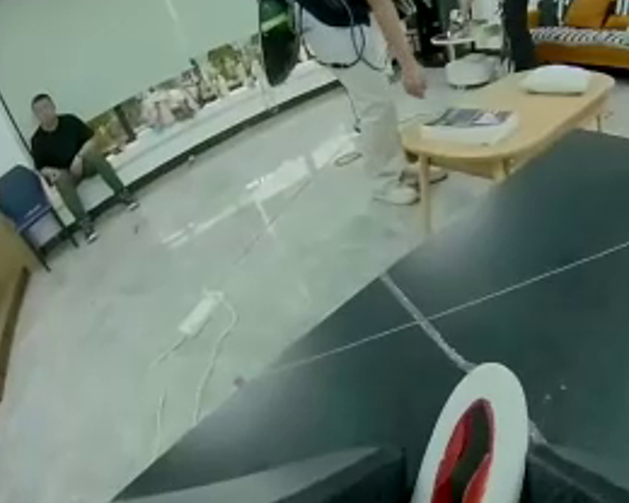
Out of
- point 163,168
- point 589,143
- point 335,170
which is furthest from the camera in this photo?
point 163,168

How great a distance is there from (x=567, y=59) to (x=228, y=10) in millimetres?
3357

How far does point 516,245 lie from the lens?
172 mm

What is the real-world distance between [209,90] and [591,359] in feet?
14.170

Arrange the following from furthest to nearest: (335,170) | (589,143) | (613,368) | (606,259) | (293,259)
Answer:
1. (335,170)
2. (293,259)
3. (589,143)
4. (606,259)
5. (613,368)

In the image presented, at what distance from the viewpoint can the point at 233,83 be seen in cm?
397.0

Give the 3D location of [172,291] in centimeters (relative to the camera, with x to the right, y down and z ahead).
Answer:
(-71.0, 19.0, 192.0)

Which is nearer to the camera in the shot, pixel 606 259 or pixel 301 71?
pixel 606 259

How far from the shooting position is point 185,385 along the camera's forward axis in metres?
1.356

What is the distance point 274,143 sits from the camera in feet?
10.449

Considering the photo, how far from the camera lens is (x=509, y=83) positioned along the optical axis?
1283 millimetres

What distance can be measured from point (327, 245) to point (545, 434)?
5.162ft

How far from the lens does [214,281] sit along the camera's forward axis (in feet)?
5.978

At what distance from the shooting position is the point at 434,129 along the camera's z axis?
3.439 feet

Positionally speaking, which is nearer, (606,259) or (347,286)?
(606,259)

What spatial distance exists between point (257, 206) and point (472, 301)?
2.194 metres

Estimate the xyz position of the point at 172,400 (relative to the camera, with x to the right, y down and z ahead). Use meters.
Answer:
(-0.530, 0.513, 1.325)

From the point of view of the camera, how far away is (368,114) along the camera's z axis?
5.085 feet

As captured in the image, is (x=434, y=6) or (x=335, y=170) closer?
(x=335, y=170)

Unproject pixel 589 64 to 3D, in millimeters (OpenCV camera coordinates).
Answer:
(2092, -1632, 2221)

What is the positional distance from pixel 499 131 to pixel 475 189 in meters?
0.697

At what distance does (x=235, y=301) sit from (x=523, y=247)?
1.533 m

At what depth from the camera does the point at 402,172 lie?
5.763 feet
